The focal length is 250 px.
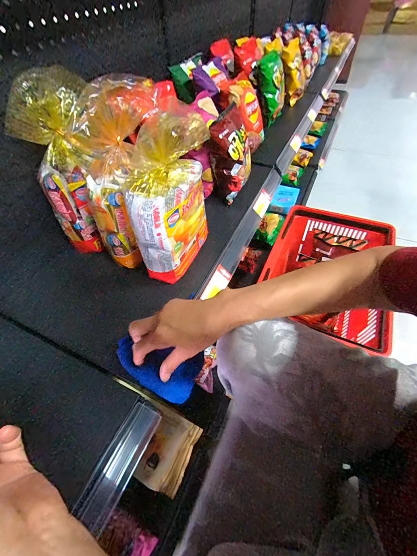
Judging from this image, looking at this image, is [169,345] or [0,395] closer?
[169,345]

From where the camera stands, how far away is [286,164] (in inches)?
47.51

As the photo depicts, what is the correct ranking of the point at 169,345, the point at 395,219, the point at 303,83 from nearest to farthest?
1. the point at 169,345
2. the point at 303,83
3. the point at 395,219

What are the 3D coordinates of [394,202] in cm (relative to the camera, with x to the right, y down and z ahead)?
(117.7, -47.8, 157.2)

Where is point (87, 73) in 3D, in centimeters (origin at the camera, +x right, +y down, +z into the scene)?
(-23.1, -39.2, 47.6)

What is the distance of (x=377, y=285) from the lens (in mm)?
320

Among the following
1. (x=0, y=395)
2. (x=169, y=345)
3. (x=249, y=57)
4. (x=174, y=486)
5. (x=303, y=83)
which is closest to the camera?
(x=169, y=345)

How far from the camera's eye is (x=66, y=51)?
439 millimetres

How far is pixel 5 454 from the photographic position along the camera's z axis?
0.222 meters

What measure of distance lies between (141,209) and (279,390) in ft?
1.030

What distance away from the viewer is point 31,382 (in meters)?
0.486

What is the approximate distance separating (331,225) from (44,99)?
2.685 ft

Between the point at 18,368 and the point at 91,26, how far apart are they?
65.7cm

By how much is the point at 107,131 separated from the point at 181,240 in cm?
19.9

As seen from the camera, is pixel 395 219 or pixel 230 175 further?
pixel 395 219

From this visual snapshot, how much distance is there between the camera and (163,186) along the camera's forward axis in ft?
1.221

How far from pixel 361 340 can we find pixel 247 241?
0.491 meters

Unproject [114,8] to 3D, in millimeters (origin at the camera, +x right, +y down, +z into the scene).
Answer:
(-183, -522, 483)

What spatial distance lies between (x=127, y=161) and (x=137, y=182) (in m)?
0.079

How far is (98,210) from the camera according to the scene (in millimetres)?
421

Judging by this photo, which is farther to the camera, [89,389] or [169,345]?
[89,389]

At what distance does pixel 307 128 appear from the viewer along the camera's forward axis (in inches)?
39.81

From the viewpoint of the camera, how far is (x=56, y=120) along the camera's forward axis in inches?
16.13
